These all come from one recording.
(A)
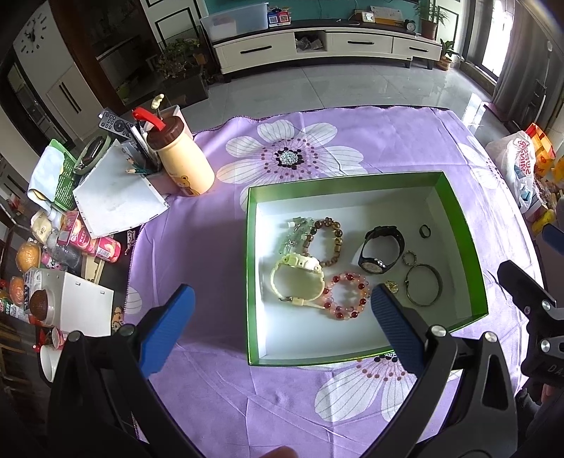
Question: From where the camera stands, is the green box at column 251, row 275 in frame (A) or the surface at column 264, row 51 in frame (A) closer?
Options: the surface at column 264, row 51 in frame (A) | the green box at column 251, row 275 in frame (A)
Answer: the green box at column 251, row 275 in frame (A)

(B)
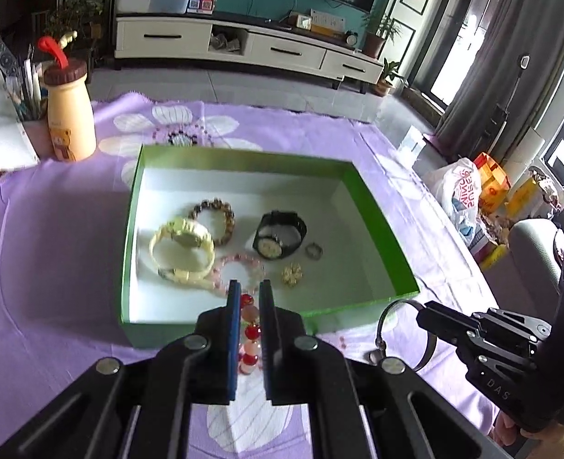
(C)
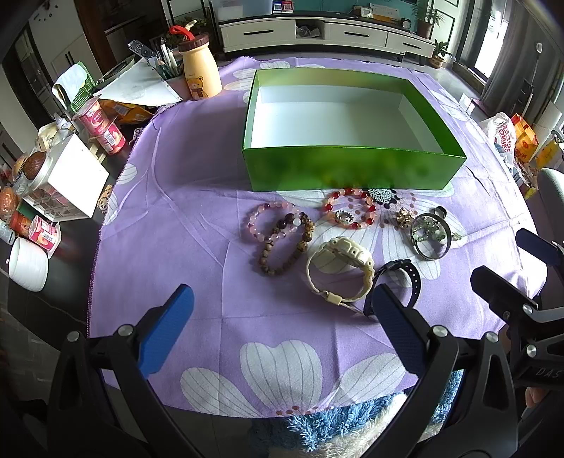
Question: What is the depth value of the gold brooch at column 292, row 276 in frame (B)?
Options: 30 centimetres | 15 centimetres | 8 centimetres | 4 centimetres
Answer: 30 centimetres

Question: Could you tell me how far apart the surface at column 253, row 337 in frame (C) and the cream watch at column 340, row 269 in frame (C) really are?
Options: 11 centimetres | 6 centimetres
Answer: 11 centimetres

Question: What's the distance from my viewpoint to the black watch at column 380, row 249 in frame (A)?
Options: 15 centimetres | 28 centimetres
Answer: 28 centimetres

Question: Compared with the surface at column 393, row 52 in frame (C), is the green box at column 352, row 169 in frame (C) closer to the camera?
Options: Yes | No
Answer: Yes

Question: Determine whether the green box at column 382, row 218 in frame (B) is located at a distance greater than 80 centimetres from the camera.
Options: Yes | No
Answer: No

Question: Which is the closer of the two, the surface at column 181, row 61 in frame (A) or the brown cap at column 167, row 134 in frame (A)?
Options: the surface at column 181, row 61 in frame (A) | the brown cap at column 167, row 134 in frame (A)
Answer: the brown cap at column 167, row 134 in frame (A)

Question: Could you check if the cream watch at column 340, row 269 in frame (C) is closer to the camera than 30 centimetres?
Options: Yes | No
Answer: Yes

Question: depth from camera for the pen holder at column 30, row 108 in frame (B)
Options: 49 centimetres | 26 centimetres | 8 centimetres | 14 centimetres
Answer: 26 centimetres

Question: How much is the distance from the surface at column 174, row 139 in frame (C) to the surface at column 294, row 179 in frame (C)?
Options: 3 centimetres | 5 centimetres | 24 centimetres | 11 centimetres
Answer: 24 centimetres

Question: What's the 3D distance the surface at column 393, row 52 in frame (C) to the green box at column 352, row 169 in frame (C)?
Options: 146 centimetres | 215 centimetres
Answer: 215 centimetres

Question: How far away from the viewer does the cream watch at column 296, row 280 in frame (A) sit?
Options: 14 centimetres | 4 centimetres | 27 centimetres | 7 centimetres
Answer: 27 centimetres

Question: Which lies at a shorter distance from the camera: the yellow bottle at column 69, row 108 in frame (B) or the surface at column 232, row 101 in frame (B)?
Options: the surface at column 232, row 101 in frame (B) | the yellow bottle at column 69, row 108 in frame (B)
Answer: the yellow bottle at column 69, row 108 in frame (B)

